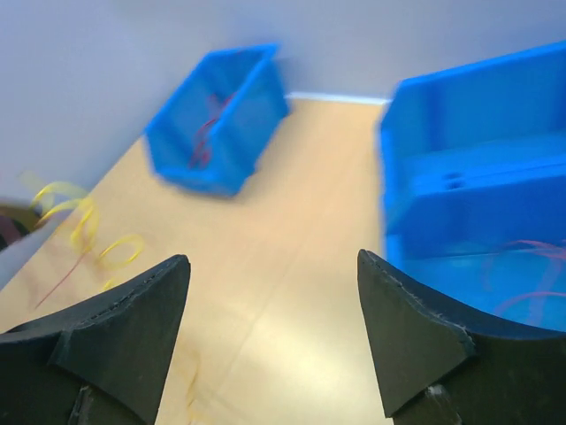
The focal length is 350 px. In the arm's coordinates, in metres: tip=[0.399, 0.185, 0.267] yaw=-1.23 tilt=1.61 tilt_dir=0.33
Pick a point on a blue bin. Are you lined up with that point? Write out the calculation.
Blue bin: pixel (472, 135)
Going straight down, the gripper lands at: (371, 401)
Gap right in the image ≈ 0.178 m
Gap up in the image ≈ 0.270 m
Image right, in the arm's axes = (cos(yaw), sin(yaw)) = (cos(-1.23), sin(-1.23)) = (0.334, -0.942)
Image up, in the arm's axes = (-sin(yaw), cos(yaw)) = (0.942, 0.334)
Move = gap right · image right + gap up · image up = 0.178 · (0.334, -0.942) + 0.270 · (0.942, 0.334) = (0.314, -0.077) m
Target = tip + move = (0.399, 0.185) + (0.314, -0.077) = (0.713, 0.108) m
Length of the move = √(0.314² + (-0.077)²) = 0.323 m
Lined up (within 0.02 m)? 0.323 ≥ 0.02, so no
